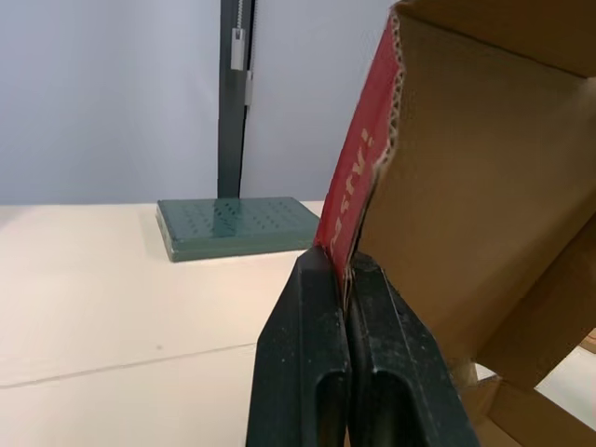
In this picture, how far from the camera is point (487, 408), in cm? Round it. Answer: 27 cm.
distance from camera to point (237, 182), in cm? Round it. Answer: It's 81 cm away.
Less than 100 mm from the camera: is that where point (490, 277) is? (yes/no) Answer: No.
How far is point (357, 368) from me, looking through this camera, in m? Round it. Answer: About 0.06 m from the camera.
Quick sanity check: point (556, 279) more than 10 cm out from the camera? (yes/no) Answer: Yes.
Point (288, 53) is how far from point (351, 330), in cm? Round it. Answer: Around 80 cm, point to point.
